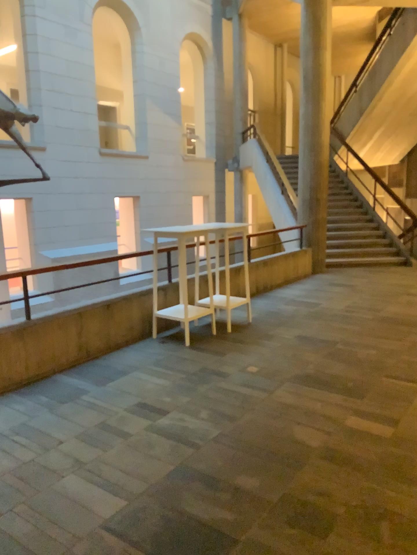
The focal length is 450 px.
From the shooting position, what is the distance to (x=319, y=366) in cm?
397

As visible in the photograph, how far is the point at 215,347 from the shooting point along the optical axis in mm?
4512

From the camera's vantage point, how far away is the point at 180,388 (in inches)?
142

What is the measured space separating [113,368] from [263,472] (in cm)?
195

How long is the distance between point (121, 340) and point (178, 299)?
0.72 meters

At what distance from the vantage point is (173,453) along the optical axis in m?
2.69

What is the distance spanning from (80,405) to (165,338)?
1568 millimetres

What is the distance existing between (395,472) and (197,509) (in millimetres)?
1098

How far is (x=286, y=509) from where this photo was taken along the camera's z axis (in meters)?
2.20

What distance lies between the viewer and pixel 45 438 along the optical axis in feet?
9.49

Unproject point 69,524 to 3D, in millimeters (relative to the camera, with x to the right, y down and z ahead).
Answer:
(-648, 1190, 2129)

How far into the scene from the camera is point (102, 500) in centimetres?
229

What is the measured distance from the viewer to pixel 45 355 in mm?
3949

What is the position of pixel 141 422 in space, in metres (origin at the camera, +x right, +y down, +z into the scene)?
(-0.45, 1.02, 3.05)

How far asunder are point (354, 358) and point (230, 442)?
1822 mm

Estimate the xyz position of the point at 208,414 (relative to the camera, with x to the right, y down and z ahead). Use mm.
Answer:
(6, 994, 3158)

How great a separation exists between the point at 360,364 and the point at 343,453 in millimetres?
1462

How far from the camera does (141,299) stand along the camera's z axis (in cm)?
481
